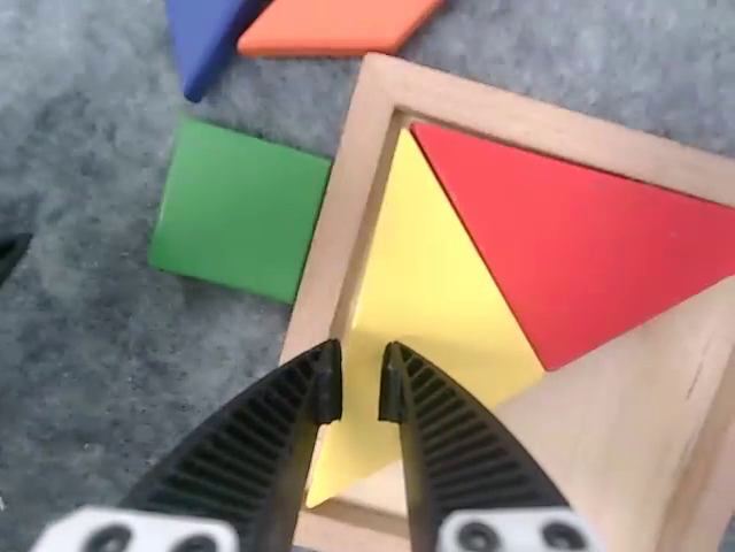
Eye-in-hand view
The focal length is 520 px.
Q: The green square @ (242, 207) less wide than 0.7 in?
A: No.
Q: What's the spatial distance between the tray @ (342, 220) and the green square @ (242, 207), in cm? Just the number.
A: 2.3
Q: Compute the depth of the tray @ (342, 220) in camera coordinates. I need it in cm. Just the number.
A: 12.2
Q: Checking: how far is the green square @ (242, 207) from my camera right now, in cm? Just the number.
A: 12.1
